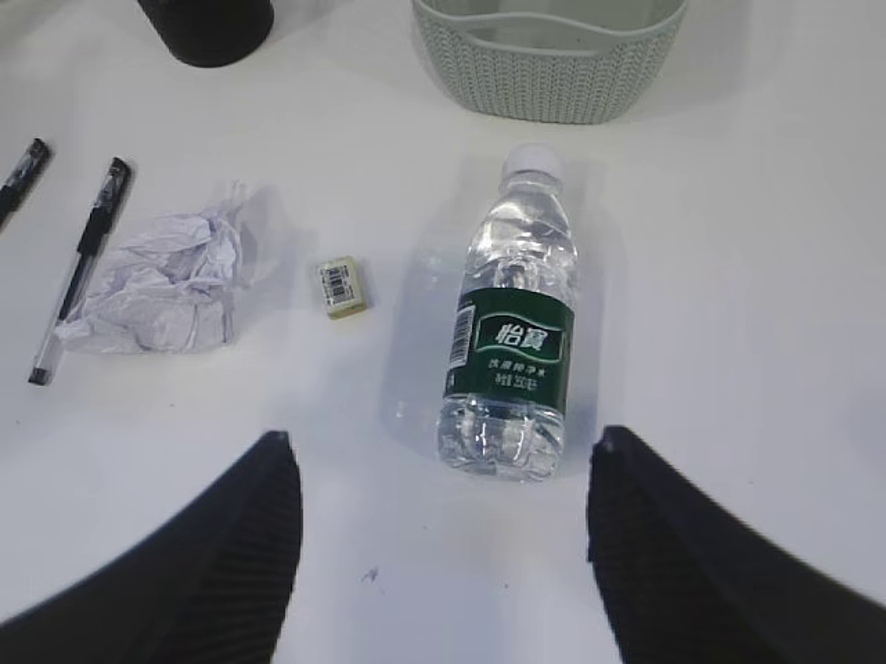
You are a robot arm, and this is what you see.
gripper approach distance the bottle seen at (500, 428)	0.154 m
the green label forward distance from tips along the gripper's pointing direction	0.180 m
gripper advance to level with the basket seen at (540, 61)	0.280 m
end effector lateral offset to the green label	right 0.037 m
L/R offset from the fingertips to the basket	right 0.059 m
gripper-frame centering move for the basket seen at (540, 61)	right 0.059 m; up 0.042 m
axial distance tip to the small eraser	0.263 m
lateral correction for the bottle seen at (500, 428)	right
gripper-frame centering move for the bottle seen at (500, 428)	right 0.030 m; down 0.102 m
